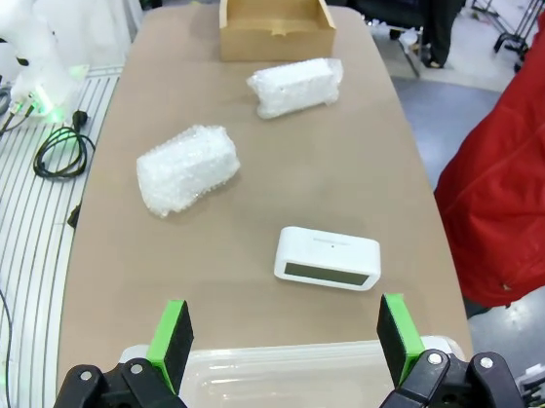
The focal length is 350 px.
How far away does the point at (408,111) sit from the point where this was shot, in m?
1.997 meters
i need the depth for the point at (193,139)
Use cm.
50.7 centimeters
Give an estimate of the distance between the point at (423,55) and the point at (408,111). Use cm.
65.3 centimeters
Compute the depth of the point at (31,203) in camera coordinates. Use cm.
67.6 centimeters
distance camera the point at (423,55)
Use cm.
227.6 centimeters
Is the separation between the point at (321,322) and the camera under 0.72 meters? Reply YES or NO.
YES
